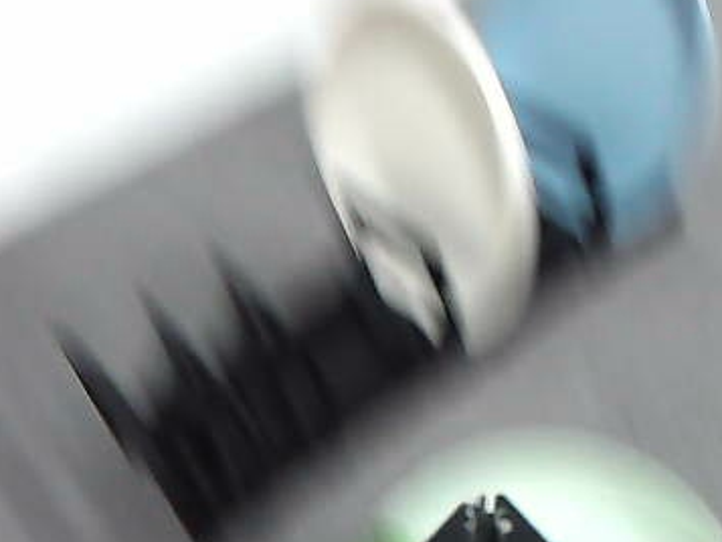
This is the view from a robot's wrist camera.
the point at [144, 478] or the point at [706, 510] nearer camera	the point at [706, 510]
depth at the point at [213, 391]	57.7 cm
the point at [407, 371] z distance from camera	57.8 cm
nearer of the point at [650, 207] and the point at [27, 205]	the point at [650, 207]
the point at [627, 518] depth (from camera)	47.5 cm
